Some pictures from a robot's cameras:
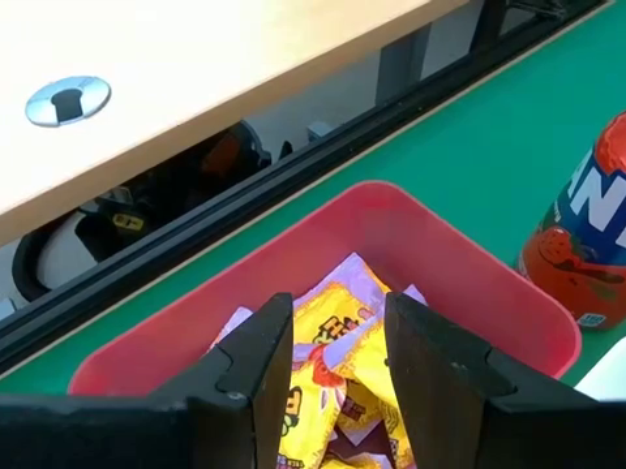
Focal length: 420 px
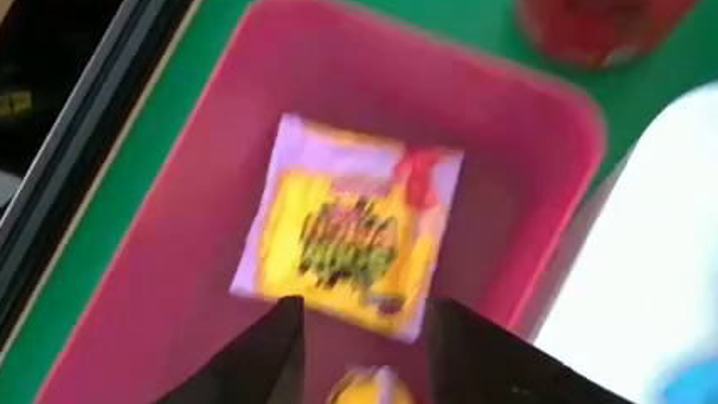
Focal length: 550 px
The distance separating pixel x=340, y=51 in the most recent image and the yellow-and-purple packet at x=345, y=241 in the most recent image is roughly 74 mm.
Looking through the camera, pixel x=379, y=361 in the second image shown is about 221 mm away.
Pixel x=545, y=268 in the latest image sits 167 mm from the camera.
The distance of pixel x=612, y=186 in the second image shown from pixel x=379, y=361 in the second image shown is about 113 mm.
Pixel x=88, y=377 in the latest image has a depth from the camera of 189 mm.
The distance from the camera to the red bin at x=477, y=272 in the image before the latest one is 208 mm.
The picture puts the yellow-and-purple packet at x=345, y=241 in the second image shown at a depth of 223 mm.
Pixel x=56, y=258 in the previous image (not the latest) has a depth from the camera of 1131 mm.
